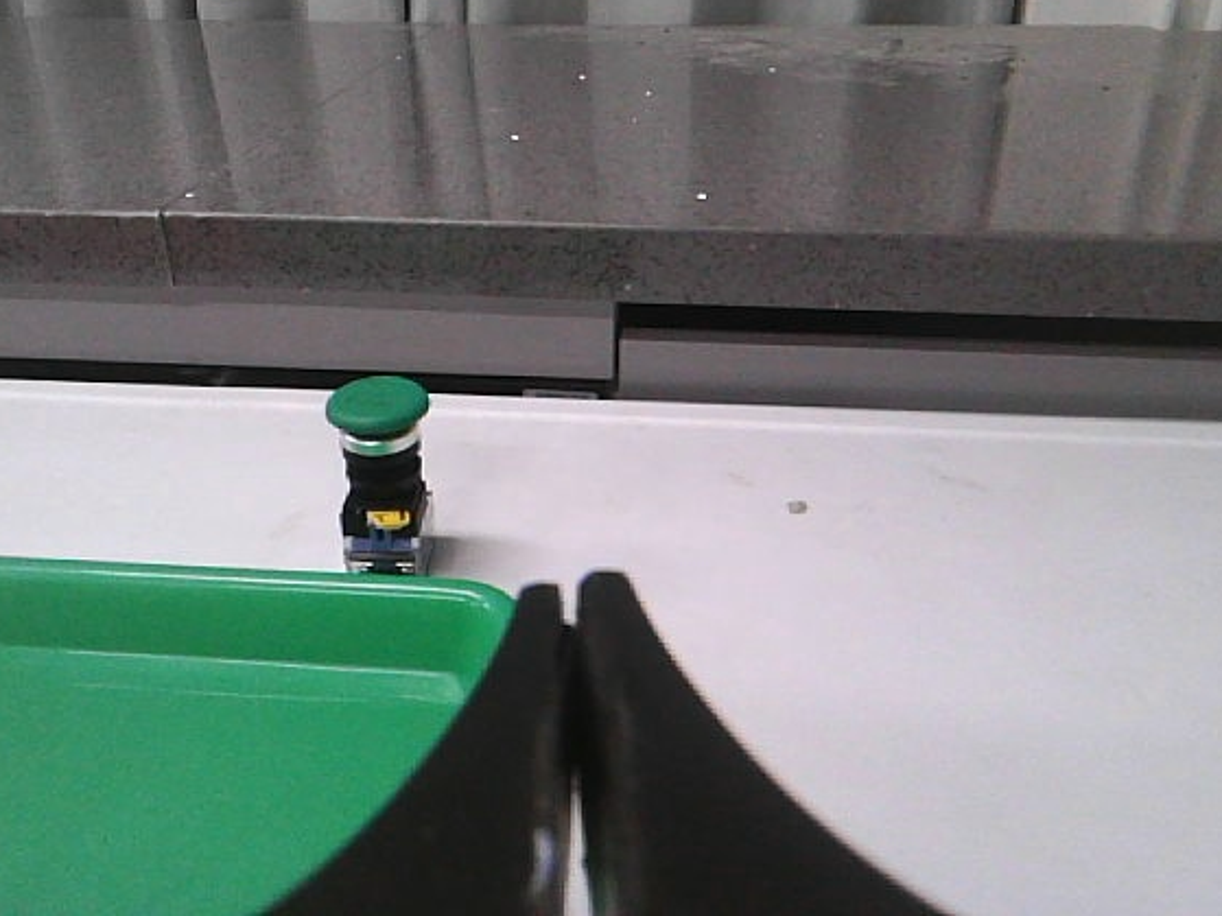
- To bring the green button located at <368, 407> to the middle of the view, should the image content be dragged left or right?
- Right
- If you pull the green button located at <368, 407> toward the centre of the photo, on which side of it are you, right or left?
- Right
